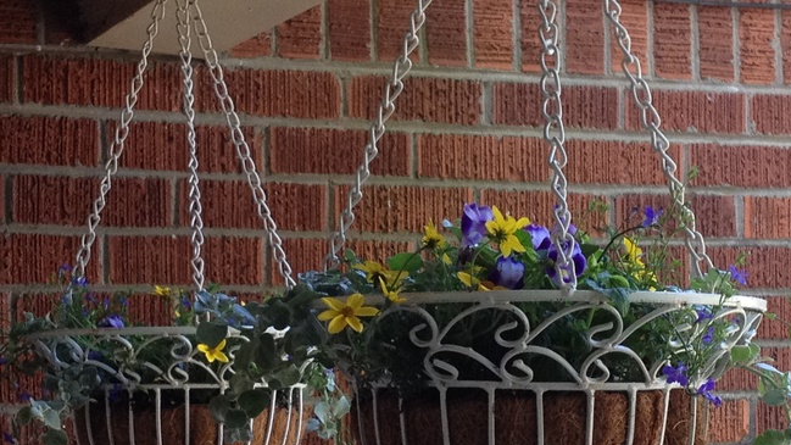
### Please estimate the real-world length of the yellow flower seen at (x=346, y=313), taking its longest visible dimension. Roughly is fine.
Looks like 5 centimeters.

